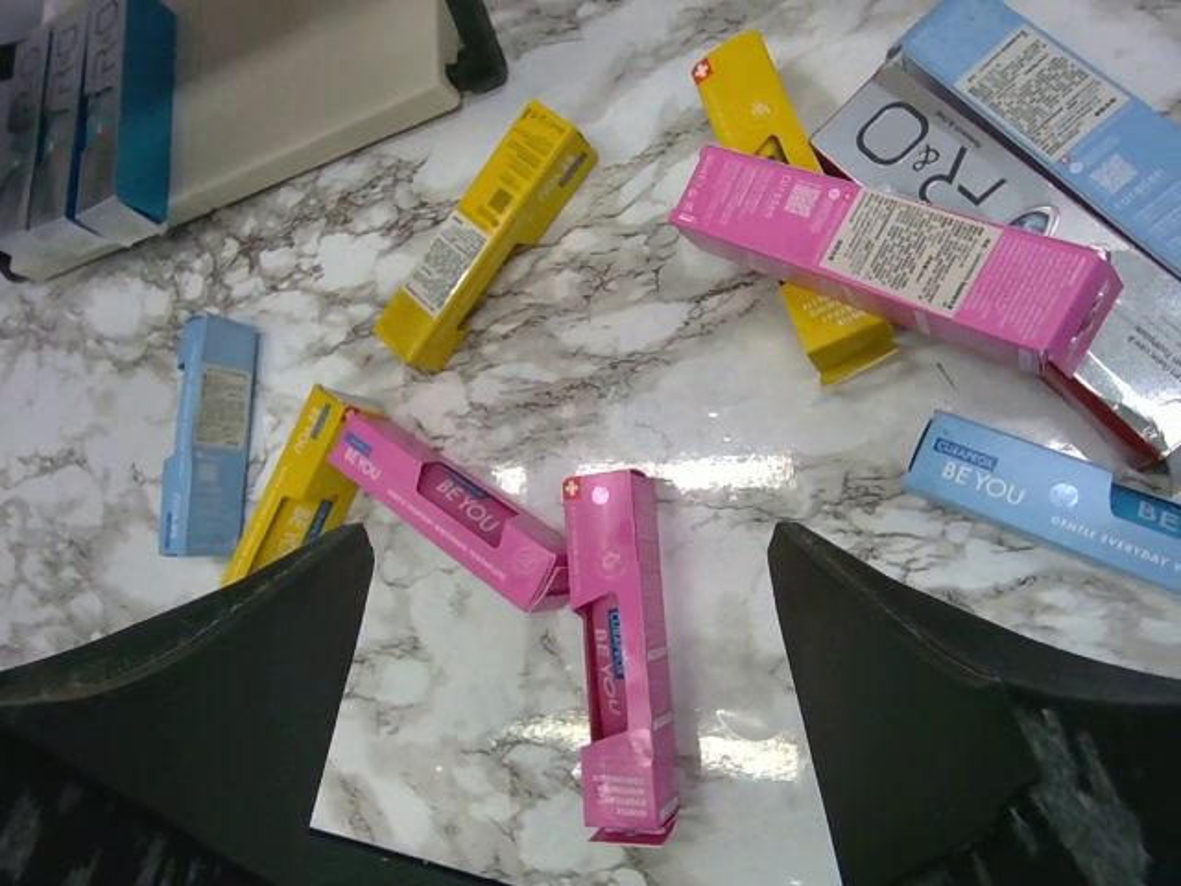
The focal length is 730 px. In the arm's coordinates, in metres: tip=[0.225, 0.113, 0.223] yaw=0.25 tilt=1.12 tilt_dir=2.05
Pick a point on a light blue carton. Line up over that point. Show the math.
Light blue carton: pixel (1052, 497)
Going straight down, the gripper lands at: (783, 567)
Gap right in the image ≈ 0.107 m
Gap up in the image ≈ 0.021 m
Image right, in the arm's axes = (cos(yaw), sin(yaw)) = (cos(0.25), sin(0.25)) = (0.969, 0.247)
Image up, in the arm's axes = (-sin(yaw), cos(yaw)) = (-0.247, 0.969)
Move = gap right * image right + gap up * image up = 0.107 * (0.969, 0.247) + 0.021 * (-0.247, 0.969) = (0.098, 0.047) m
New position = tip + move = (0.225, 0.113) + (0.098, 0.047) = (0.323, 0.160) m
Length of the move = sqrt(0.098^2 + 0.047^2) = 0.109 m
Already lined up (within 0.02 m)? 0.109 >= 0.02, so no
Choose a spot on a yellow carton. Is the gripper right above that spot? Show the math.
Yellow carton: pixel (539, 165)
Going straight down, the gripper lands at: (783, 567)
Gap right in the image ≈ -0.105 m
Gap up in the image ≈ 0.214 m
Image right, in the arm's axes = (cos(yaw), sin(yaw)) = (cos(0.25), sin(0.25)) = (0.969, 0.247)
Image up, in the arm's axes = (-sin(yaw), cos(yaw)) = (-0.247, 0.969)
Move = gap right * image right + gap up * image up = -0.105 * (0.969, 0.247) + 0.214 * (-0.247, 0.969) = (-0.155, 0.181) m
New position = tip + move = (0.225, 0.113) + (-0.155, 0.181) = (0.070, 0.294) m
Length of the move = sqrt((-0.155)^2 + 0.181^2) = 0.238 m
Lined up (within 0.02 m)? 0.238 >= 0.02, so no
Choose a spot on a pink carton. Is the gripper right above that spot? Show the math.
Pink carton: pixel (1019, 296)
Going straight down, the gripper lands at: (783, 567)
Gap right in the image ≈ 0.101 m
Gap up in the image ≈ 0.086 m
Image right, in the arm's axes = (cos(yaw), sin(yaw)) = (cos(0.25), sin(0.25)) = (0.969, 0.247)
Image up, in the arm's axes = (-sin(yaw), cos(yaw)) = (-0.247, 0.969)
Move = gap right * image right + gap up * image up = 0.101 * (0.969, 0.247) + 0.086 * (-0.247, 0.969) = (0.077, 0.108) m
New position = tip + move = (0.225, 0.113) + (0.077, 0.108) = (0.302, 0.221) m
Length of the move = sqrt(0.077^2 + 0.108^2) = 0.133 m
Lined up (within 0.02 m)? 0.133 >= 0.02, so no
